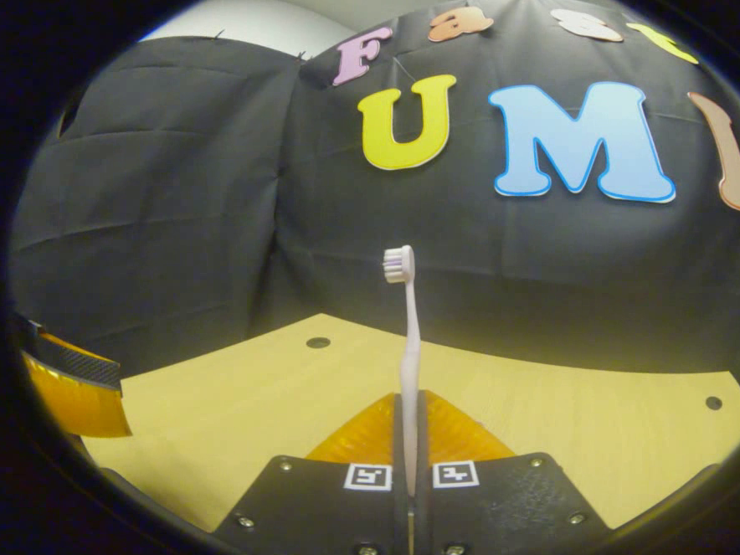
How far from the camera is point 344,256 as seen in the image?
29.41 inches

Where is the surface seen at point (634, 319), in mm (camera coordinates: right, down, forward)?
(455, 84, 293)

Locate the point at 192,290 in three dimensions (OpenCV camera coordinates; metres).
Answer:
(-0.552, 0.041, 0.699)

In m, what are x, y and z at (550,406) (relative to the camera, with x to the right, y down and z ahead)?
(0.260, 0.222, 0.292)

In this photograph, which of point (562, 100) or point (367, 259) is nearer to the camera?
point (562, 100)

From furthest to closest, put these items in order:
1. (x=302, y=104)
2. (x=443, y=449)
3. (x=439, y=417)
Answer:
(x=302, y=104) > (x=439, y=417) > (x=443, y=449)

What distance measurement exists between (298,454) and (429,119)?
753mm

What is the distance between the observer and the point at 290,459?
6.7 cm

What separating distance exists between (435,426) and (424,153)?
612mm

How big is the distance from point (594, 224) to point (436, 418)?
0.46 meters

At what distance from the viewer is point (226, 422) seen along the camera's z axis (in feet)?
0.92

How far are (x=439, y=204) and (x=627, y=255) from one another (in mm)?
398

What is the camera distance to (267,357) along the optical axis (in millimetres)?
487

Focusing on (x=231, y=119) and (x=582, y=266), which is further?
(x=231, y=119)

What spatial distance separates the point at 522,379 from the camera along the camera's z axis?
1.247 ft

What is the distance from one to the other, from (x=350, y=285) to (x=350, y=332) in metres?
0.17

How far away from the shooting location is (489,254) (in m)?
0.49

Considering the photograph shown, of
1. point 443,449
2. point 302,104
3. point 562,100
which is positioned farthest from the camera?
point 302,104

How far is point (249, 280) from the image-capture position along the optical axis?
85.4 centimetres

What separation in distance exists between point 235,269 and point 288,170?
0.43 metres

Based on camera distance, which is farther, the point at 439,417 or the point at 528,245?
the point at 528,245

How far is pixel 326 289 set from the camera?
0.81 meters

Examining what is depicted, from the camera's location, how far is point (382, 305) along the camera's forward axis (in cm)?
67.8
